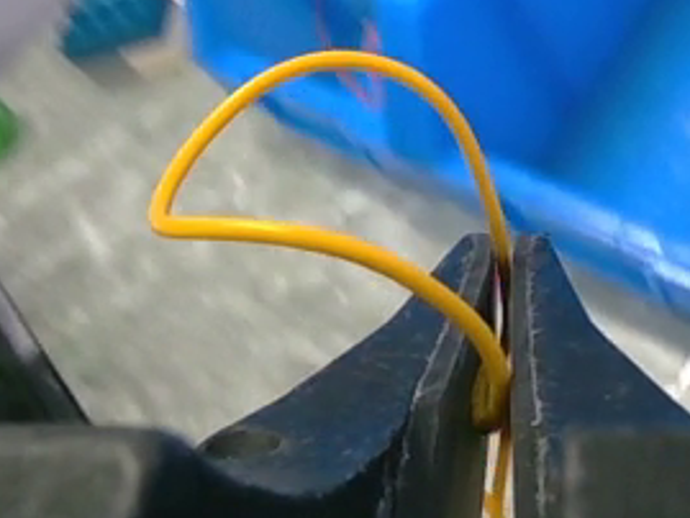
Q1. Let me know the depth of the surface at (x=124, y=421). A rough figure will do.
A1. Approx. 0.49 metres.

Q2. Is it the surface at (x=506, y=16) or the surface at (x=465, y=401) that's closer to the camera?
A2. The surface at (x=465, y=401).

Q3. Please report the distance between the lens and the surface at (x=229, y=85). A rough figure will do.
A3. Approx. 0.49 metres.

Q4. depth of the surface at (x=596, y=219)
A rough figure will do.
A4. Approx. 0.33 metres.

